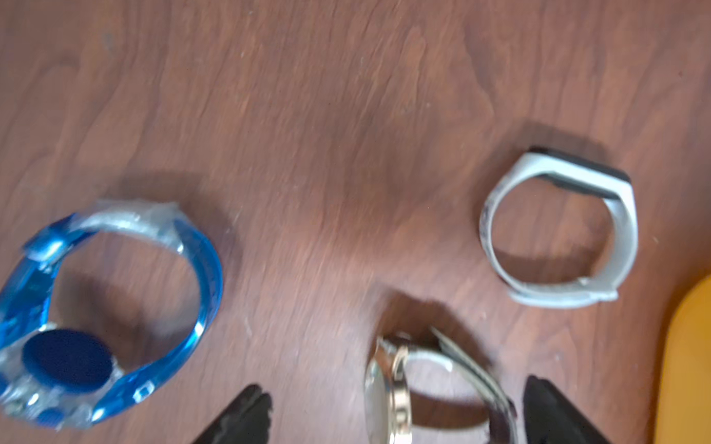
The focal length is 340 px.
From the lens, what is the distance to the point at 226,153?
0.15 m

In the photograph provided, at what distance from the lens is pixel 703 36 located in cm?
13.2

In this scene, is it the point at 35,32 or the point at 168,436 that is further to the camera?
the point at 168,436

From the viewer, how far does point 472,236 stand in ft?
0.50

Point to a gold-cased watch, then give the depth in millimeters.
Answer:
[391,407], 134 millimeters

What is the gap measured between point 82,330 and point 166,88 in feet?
0.34

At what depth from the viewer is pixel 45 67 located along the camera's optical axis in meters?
0.15

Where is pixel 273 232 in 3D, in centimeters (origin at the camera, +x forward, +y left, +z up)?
(15.7, 3.4, -0.4)

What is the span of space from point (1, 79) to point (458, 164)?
186mm

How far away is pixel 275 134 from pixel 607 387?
0.636ft

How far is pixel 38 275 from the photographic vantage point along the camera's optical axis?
0.14 m

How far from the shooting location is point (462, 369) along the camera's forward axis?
0.15 m

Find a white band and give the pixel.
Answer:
[560,227]

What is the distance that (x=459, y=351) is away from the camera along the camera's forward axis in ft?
0.48

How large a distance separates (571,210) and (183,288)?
0.18 meters

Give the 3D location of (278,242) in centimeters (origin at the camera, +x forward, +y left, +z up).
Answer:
(15.7, 3.2, -0.8)

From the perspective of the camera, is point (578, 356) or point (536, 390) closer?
point (536, 390)

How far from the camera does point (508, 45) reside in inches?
5.43
